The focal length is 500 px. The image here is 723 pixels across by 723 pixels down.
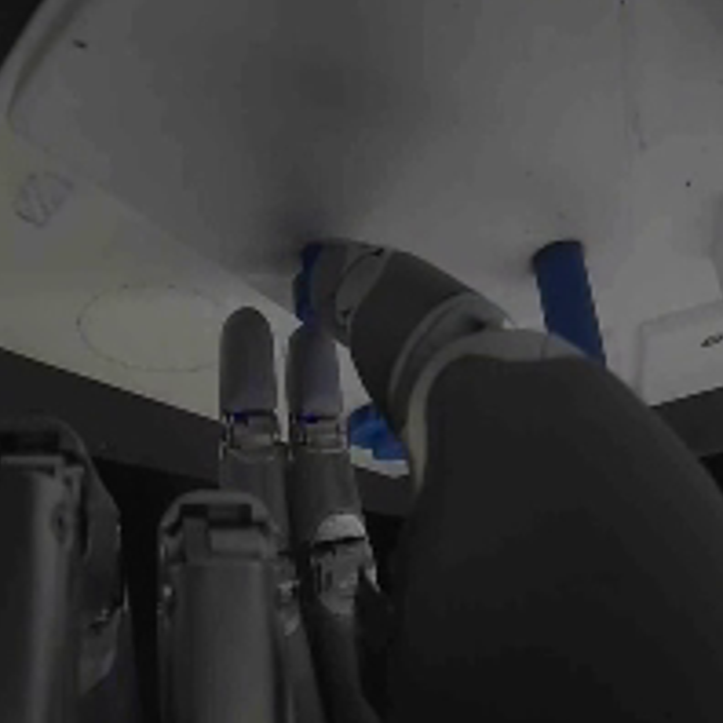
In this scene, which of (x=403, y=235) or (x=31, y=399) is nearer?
(x=403, y=235)

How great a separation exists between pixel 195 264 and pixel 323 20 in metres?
0.089

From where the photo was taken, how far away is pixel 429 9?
78 mm

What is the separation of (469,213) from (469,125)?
27 millimetres

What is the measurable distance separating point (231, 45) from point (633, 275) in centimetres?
16.6

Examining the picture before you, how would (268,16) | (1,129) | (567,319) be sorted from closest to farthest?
(268,16) → (1,129) → (567,319)

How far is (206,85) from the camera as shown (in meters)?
0.085

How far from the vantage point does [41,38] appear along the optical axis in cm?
8.3

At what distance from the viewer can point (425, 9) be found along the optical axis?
7.8 centimetres

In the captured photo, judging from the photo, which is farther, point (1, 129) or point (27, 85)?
point (1, 129)

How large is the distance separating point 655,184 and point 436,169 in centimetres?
7.8

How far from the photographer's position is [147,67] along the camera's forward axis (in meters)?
0.079

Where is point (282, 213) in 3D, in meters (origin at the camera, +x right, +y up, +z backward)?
(-0.019, 0.029, -0.118)

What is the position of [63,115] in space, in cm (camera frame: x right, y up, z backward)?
(-5.7, 3.9, -8.3)

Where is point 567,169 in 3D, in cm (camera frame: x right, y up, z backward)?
(5.0, 3.9, -11.3)

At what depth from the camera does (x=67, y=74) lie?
76mm

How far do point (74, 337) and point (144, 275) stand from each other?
50mm

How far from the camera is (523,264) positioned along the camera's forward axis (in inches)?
5.79

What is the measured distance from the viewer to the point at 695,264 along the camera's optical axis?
0.569 ft

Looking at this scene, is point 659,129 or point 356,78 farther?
point 659,129

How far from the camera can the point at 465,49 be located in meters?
0.085

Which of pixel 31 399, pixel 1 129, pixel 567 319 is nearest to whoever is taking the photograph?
pixel 1 129

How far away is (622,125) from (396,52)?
56 millimetres
